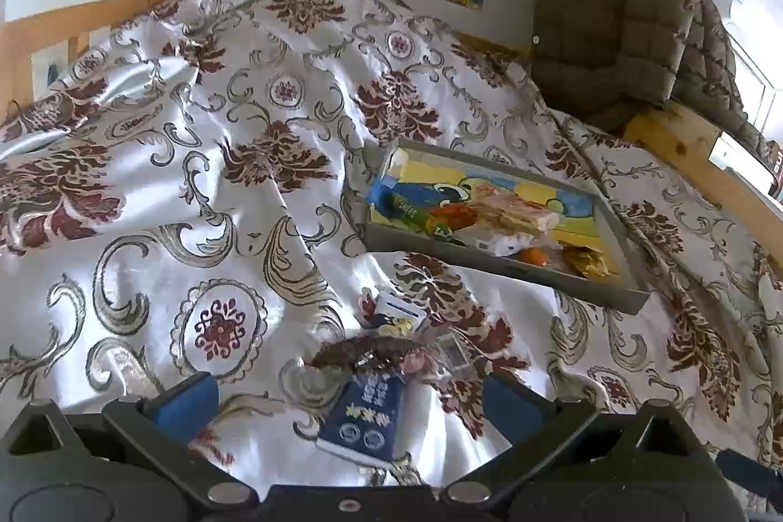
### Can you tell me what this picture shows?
A robot gripper faces a shiny, floral-patterned cloth on which lie a shallow box of colorful packets and a few more packaged items, including a dark blue one.

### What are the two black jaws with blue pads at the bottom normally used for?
Gripping and picking things up

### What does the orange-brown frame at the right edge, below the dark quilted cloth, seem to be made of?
It seems to be made of wood.

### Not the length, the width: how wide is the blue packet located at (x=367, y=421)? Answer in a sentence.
From the image, the width of the blue packet located at (x=367, y=421) is estimated at 45 millimetres.

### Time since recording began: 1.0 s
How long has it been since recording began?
It has been 1.0 s since recording began.

